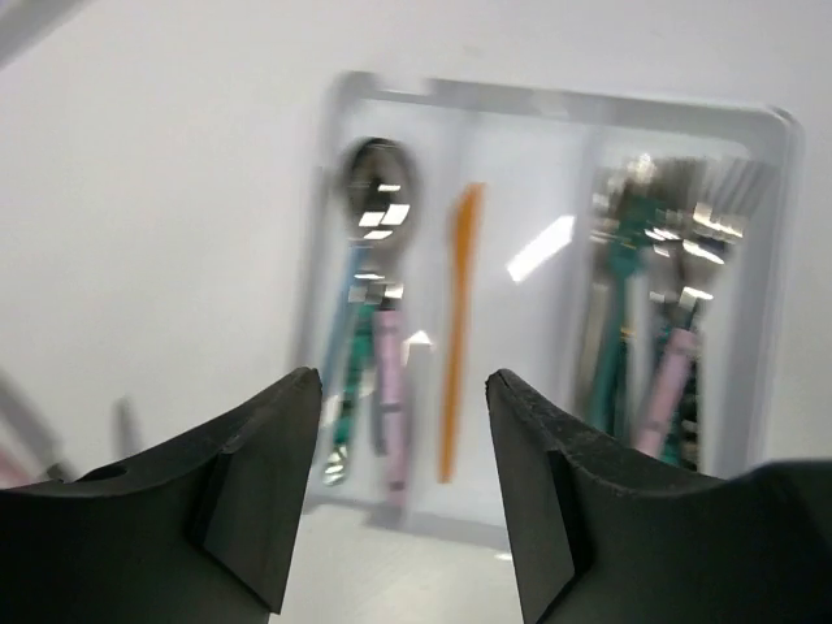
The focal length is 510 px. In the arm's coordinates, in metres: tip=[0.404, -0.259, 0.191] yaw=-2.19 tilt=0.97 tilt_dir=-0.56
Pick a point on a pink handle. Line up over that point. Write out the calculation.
Pink handle: pixel (388, 319)
Where the gripper would land: (431, 367)
Gap right in the picture ≈ -0.025 m
Gap up in the picture ≈ 0.029 m
Picture right, in the arm's axes = (cos(yaw), sin(yaw)) = (cos(-2.19), sin(-2.19)) = (-0.580, -0.814)
Picture up, in the arm's axes = (-sin(yaw), cos(yaw)) = (0.814, -0.580)
Move = gap right * picture right + gap up * picture up = -0.025 * (-0.580, -0.814) + 0.029 * (0.814, -0.580) = (0.038, 0.004) m
Goal = tip + move = (0.404, -0.259) + (0.038, 0.004) = (0.442, -0.255) m
Distance to move = sqrt(0.038^2 + 0.004^2) = 0.038 m
Lined up already (within 0.02 m)? 0.038 >= 0.02, so no
